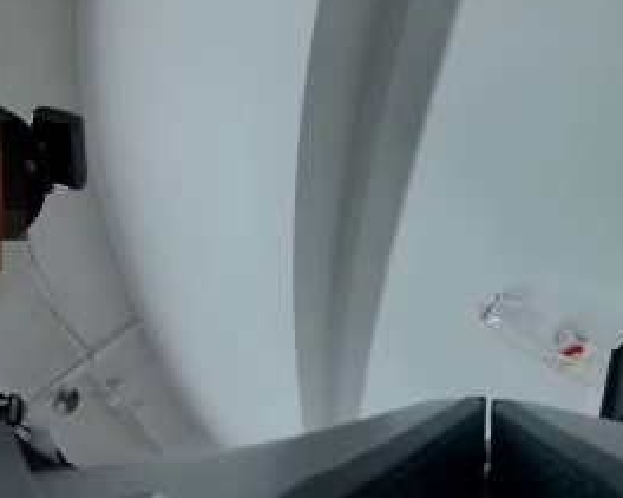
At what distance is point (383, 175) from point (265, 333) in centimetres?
62.0

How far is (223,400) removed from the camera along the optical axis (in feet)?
6.574

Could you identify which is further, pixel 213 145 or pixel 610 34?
pixel 213 145

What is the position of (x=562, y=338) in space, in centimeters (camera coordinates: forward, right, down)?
(54.6, 45.2, 18.4)

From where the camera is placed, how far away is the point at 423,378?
966mm

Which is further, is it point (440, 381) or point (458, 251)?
point (440, 381)

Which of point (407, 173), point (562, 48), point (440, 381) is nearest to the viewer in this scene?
point (562, 48)

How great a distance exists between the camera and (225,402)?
1.999 metres

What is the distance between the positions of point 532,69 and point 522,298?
0.448 metres

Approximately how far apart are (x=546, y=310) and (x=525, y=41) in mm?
516

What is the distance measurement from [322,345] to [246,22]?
87.6 cm

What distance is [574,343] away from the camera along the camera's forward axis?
0.531m

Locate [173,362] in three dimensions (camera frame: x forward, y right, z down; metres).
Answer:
(2.472, -0.924, 0.714)

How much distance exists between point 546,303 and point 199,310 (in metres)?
1.272

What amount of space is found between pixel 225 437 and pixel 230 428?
1.491 ft

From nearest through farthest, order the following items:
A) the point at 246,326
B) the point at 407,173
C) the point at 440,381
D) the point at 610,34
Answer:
the point at 610,34 → the point at 407,173 → the point at 440,381 → the point at 246,326

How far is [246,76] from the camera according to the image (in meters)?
0.687

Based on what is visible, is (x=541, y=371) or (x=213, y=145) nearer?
(x=541, y=371)

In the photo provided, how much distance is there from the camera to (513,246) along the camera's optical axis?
1.942 feet

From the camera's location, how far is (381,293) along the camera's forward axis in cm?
91.3

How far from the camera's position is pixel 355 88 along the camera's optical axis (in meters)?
0.662

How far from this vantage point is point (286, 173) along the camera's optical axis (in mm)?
704

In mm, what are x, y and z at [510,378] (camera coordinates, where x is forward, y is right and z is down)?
(744, 450, 330)
